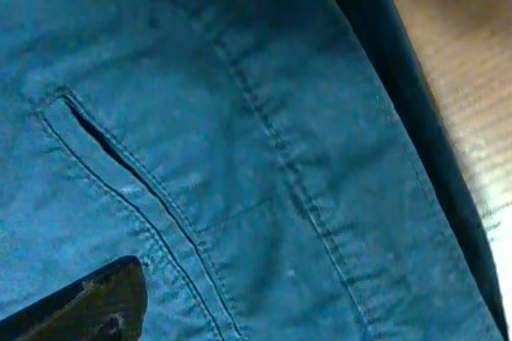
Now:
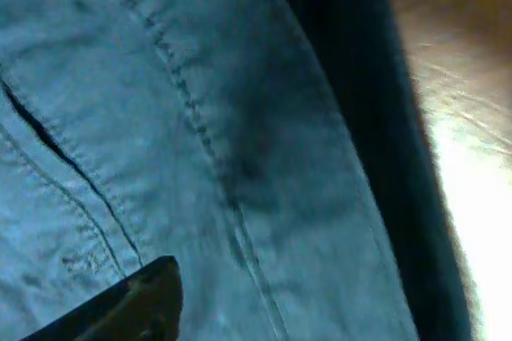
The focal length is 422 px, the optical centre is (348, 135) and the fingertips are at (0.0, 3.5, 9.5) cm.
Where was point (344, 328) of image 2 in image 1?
[396, 254]
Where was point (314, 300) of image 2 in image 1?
[369, 233]
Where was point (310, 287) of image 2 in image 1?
[364, 223]
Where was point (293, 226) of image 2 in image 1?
[345, 173]
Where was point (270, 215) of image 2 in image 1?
[324, 169]
